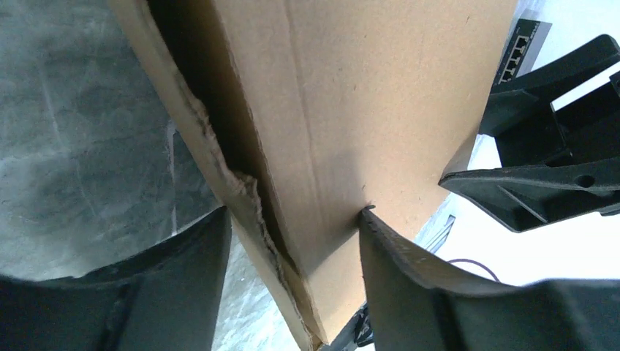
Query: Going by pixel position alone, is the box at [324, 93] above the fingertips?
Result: yes
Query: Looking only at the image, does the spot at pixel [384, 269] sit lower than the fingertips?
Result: yes
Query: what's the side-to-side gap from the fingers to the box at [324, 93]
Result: right by 0.011 m
